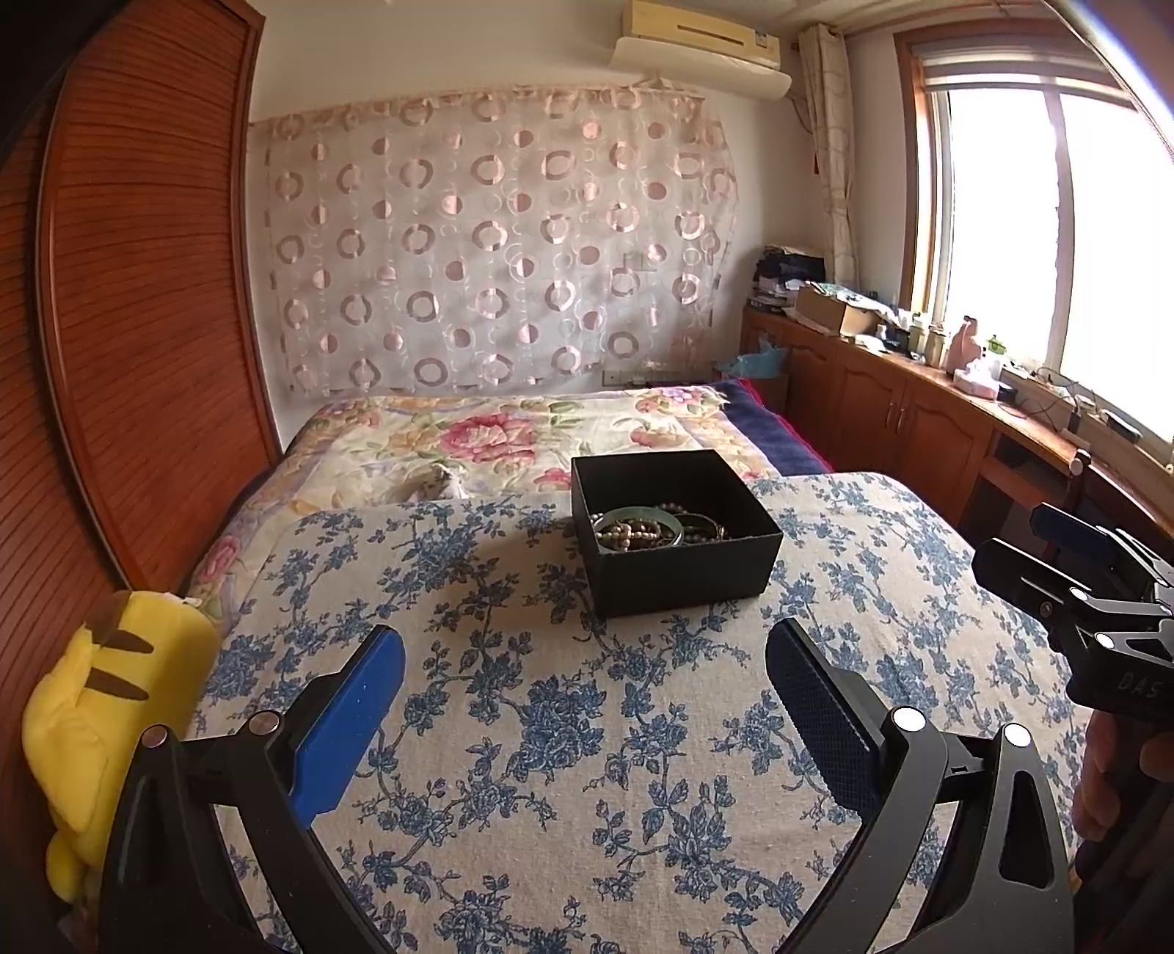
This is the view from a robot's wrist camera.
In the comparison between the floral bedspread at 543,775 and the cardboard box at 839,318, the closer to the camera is the floral bedspread.
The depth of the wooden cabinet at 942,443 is 43.4 inches.
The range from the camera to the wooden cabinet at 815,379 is 67.0 inches.
